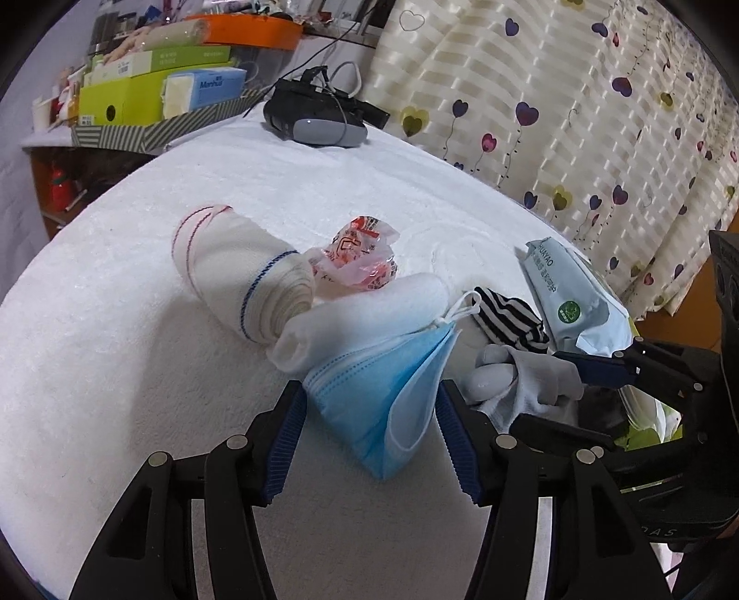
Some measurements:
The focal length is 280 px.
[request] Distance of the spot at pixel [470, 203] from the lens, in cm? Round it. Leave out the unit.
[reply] 37
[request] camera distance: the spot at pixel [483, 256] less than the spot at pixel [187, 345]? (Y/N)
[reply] N.
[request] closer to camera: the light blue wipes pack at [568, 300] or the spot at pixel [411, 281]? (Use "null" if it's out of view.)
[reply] spot at pixel [411, 281]
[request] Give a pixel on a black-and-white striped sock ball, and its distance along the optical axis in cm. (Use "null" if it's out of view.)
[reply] [513, 318], 19 centimeters
